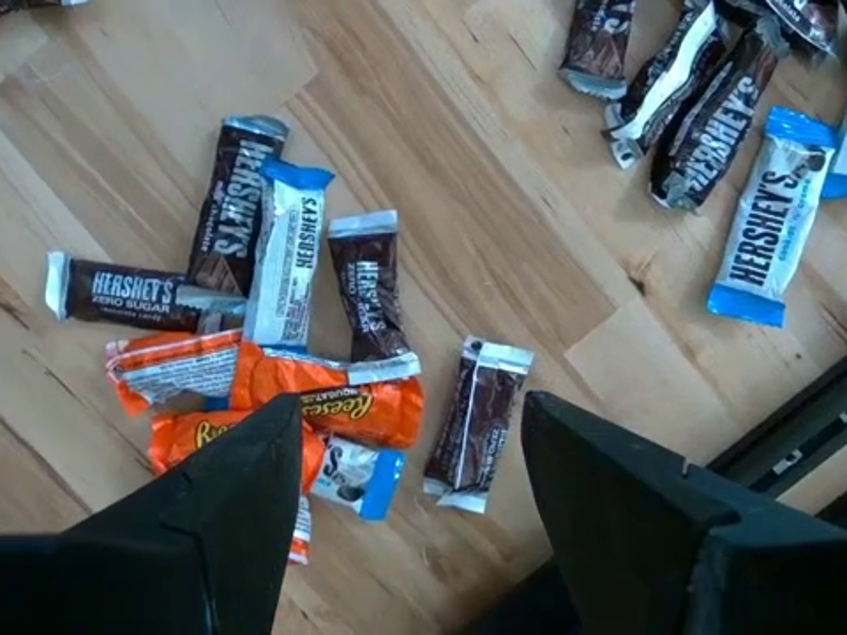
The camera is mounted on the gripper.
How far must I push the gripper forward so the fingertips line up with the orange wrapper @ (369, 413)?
12.9 cm
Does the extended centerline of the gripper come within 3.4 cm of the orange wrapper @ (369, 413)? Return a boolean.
false
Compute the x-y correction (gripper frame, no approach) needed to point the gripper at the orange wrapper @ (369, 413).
left: 1.0 cm / down: 7.3 cm
